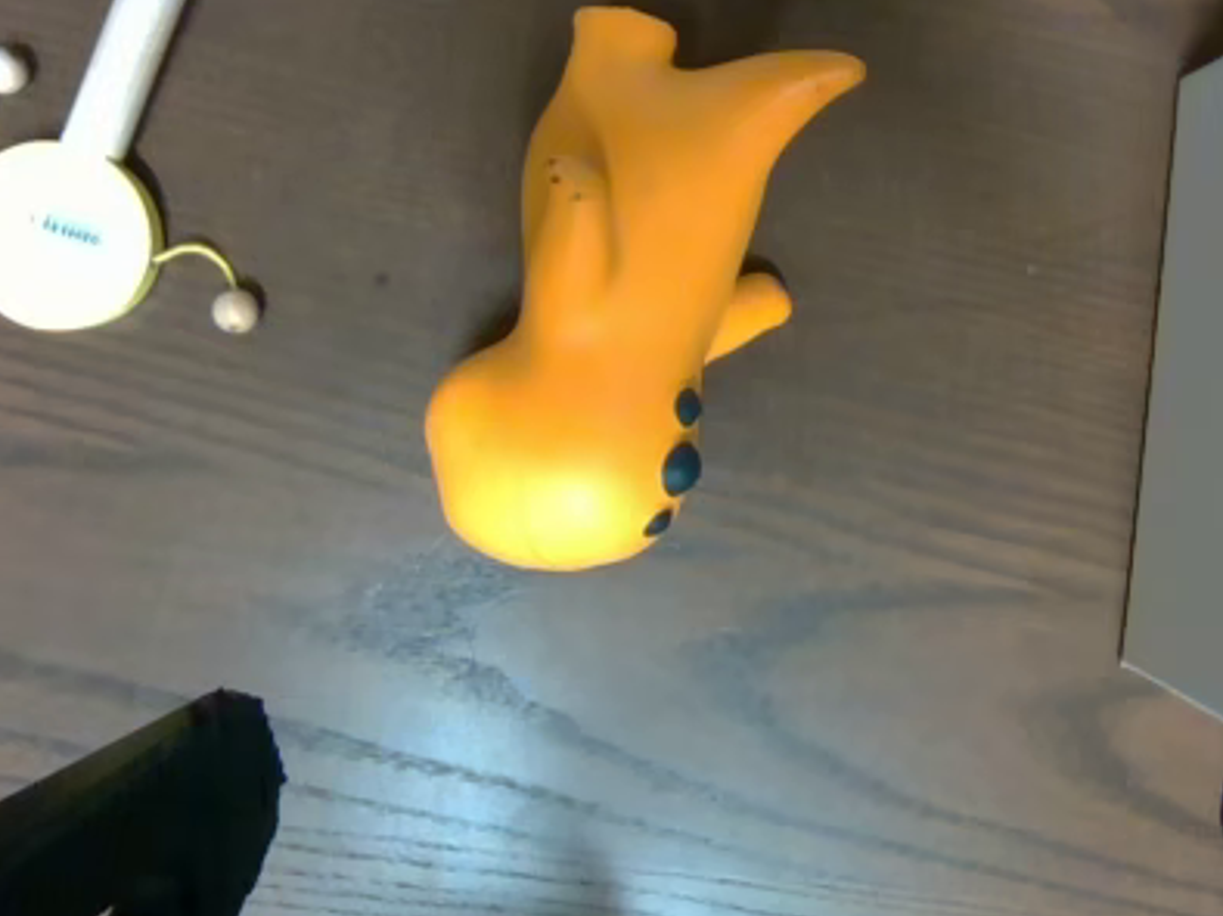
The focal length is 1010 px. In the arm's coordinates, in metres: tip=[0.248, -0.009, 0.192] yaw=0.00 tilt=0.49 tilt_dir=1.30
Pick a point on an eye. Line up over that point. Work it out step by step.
Eye: at (684, 458)
Going straight down, the gripper lands at: (644, 540)
Error right in the image ≈ 0.010 m
Error up in the image ≈ 0.020 m
Image right, in the arm's axes = (cos(yaw), sin(yaw)) = (cos(0.00), sin(0.00)) = (1.000, 0.000)
Image up, in the arm's axes = (-sin(yaw), cos(yaw)) = (0.000, 1.000)
Move = error right · image right + error up · image up = 0.010 · (1.000, 0.000) + 0.020 · (0.000, 1.000) = (0.010, 0.020) m
Goal = tip + move = (0.248, -0.009) + (0.010, 0.020) = (0.258, 0.011) m
Length of the move = √(0.010² + 0.020²) = 0.022 m
Lined up before the move (within 0.02 m)? 0.022 ≥ 0.02, so no
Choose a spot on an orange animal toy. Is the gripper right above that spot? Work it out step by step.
Orange animal toy: at (566, 408)
Going straight down, the gripper lands at: (644, 540)
Error right in the image ≈ -0.018 m
Error up in the image ≈ 0.032 m
Image right, in the arm's axes = (cos(yaw), sin(yaw)) = (cos(0.00), sin(0.00)) = (1.000, 0.000)
Image up, in the arm's axes = (-sin(yaw), cos(yaw)) = (0.000, 1.000)
Move = error right · image right + error up · image up = -0.018 · (1.000, 0.000) + 0.032 · (0.000, 1.000) = (-0.018, 0.032) m
Goal = tip + move = (0.248, -0.009) + (-0.018, 0.032) = (0.230, 0.023) m
Length of the move = √((-0.018)² + 0.032²) = 0.037 m
Lined up (within 0.02 m)? 0.037 ≥ 0.02, so no
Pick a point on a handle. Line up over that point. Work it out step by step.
Handle: at (119, 79)
Going straight down, the gripper lands at: (644, 540)
Error right in the image ≈ -0.138 m
Error up in the image ≈ 0.119 m
Image right, in the arm's axes = (cos(yaw), sin(yaw)) = (cos(0.00), sin(0.00)) = (1.000, 0.000)
Image up, in the arm's axes = (-sin(yaw), cos(yaw)) = (0.000, 1.000)
Move = error right · image right + error up · image up = -0.138 · (1.000, 0.000) + 0.119 · (0.000, 1.000) = (-0.138, 0.119) m
Goal = tip + move = (0.248, -0.009) + (-0.138, 0.119) = (0.110, 0.110) m
Length of the move = √((-0.138)² + 0.119²) = 0.182 m
Lined up before the move (within 0.02 m)? 0.182 ≥ 0.02, so no
